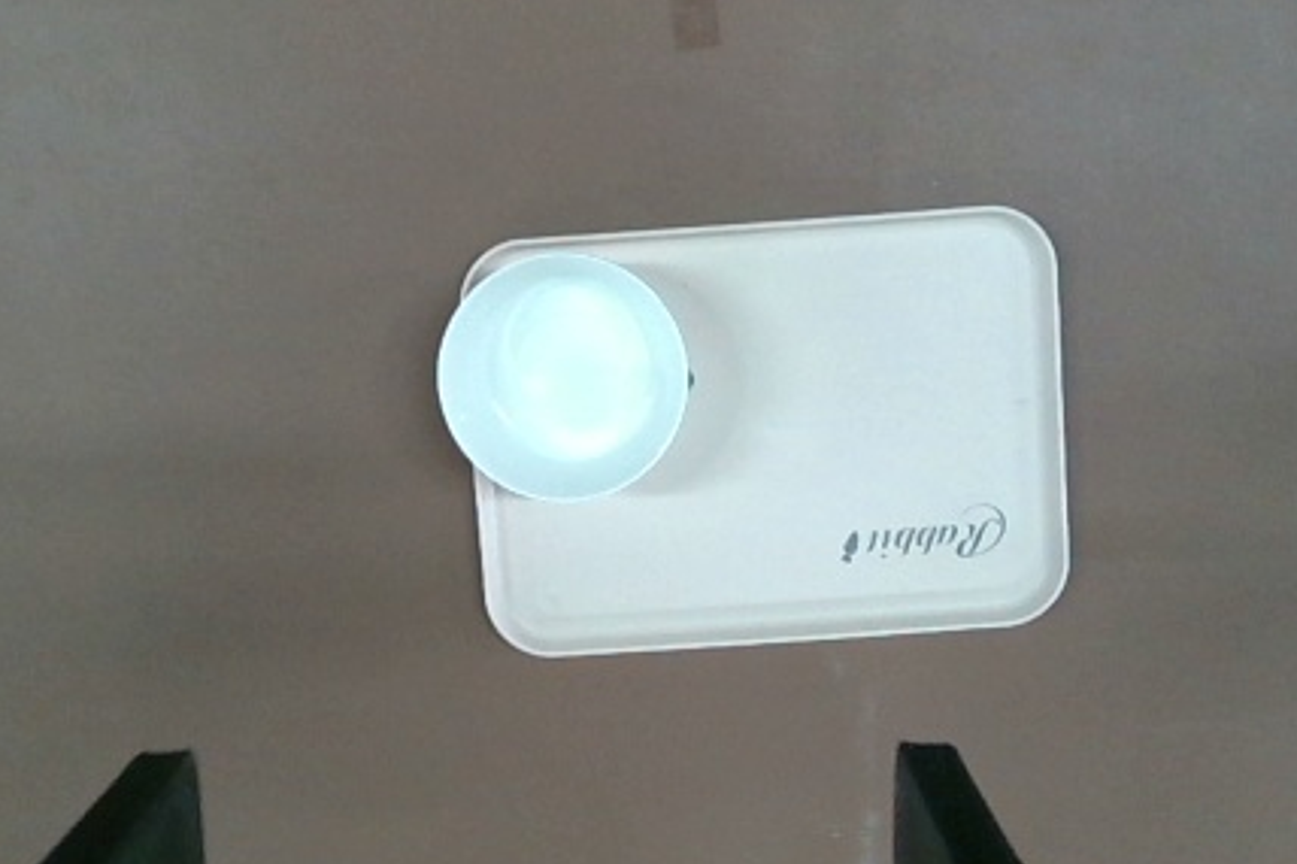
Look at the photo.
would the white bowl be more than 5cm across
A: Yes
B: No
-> A
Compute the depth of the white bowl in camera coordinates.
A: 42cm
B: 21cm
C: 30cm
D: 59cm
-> D
